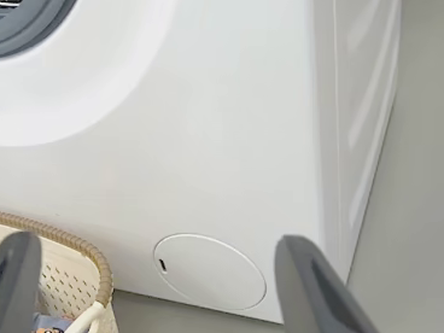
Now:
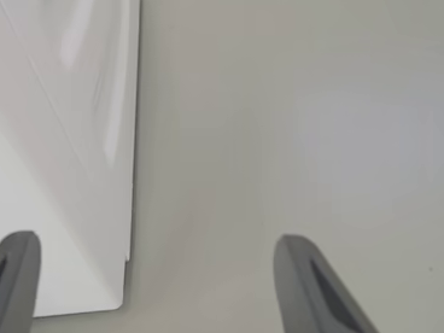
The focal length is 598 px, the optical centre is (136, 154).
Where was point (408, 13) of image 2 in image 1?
out of view
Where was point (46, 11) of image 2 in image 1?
[350, 109]
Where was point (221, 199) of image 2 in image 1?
[428, 284]
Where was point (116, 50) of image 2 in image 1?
[371, 145]
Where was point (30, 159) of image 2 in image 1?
[322, 202]
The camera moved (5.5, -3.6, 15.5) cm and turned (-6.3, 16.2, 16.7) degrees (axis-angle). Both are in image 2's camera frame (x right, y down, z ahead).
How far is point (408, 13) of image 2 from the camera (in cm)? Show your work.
Match in image 1: out of view, so can't triangulate
Depth ~ 51.0 cm
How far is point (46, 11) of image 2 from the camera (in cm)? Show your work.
Match in image 1: (350, 109)
Lens distortion: small
With the camera's turn undone = (350, 109) rotated by (6.3, -16.2, -16.7) degrees = (147, 13)
Disparity in x = 147 - 46 = 101 px
Pixels from centre = 147 - 136 = 11 px
Depth = (focal length * move right - pixels from centre * move ahead) / disparity = (598 * 5.5 - 11 * 15.5) / 101 = (3289 - 170.5) / 101 = 3118.5 / 101 = 30.9 cm
